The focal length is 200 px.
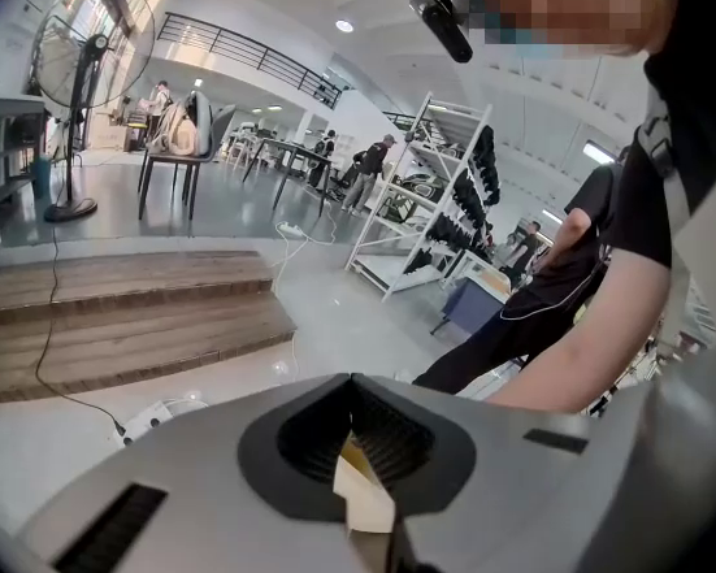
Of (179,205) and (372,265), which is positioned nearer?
(179,205)

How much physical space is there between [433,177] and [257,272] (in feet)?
5.51

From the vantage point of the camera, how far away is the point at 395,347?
1.44m

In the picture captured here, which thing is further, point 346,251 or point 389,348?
point 346,251

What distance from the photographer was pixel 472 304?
156.3 centimetres

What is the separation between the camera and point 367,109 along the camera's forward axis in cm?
432.3

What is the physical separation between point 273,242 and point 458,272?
9.355 ft

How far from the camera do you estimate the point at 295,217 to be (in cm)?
197.1

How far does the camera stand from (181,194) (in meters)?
1.27

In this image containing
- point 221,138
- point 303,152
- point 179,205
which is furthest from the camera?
point 303,152

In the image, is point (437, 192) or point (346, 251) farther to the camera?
point (346, 251)

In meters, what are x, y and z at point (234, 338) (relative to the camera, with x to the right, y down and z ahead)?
(-0.575, 0.250, 0.807)

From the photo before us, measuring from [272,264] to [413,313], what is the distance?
1454mm

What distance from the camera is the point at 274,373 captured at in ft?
2.85

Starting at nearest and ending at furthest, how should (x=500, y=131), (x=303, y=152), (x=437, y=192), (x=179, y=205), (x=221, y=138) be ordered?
1. (x=221, y=138)
2. (x=179, y=205)
3. (x=437, y=192)
4. (x=303, y=152)
5. (x=500, y=131)

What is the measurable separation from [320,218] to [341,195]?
2.76 m

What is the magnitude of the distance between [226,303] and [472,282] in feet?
5.81

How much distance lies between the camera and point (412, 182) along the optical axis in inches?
67.53

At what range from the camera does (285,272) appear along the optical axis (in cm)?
158.5

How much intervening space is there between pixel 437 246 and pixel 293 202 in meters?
1.99

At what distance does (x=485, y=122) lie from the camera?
1120 millimetres

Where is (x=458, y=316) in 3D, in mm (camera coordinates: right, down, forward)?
(891, 270, 1649)

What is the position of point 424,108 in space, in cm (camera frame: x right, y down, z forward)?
(63.0, -161.1, 135.4)
